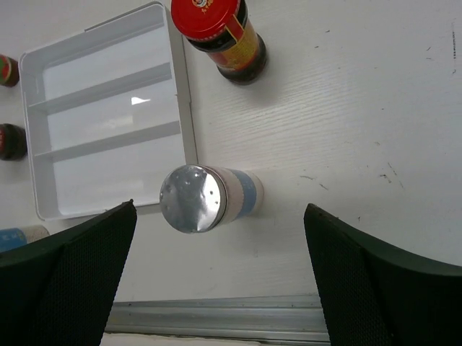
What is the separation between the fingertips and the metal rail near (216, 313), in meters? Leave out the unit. 0.288
